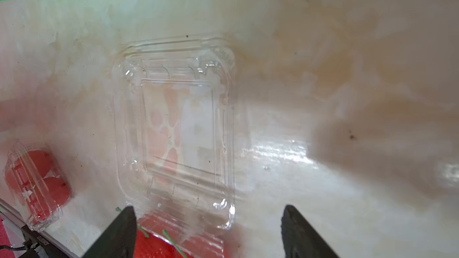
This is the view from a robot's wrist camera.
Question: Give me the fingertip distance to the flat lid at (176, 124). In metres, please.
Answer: Around 0.077 meters

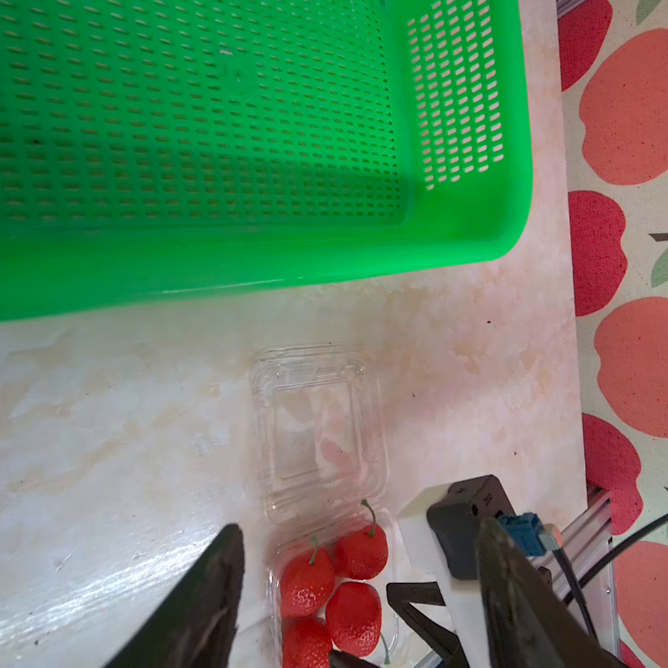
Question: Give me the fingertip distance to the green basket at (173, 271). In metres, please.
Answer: Around 0.102 meters

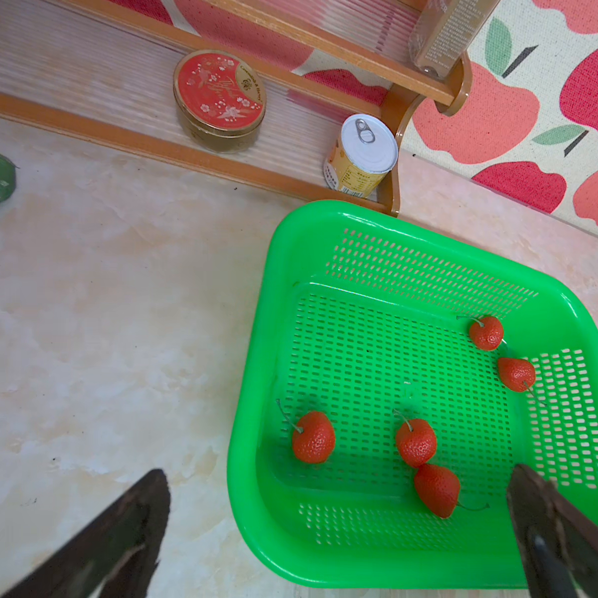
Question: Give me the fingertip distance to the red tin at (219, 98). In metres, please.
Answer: Around 0.387 meters

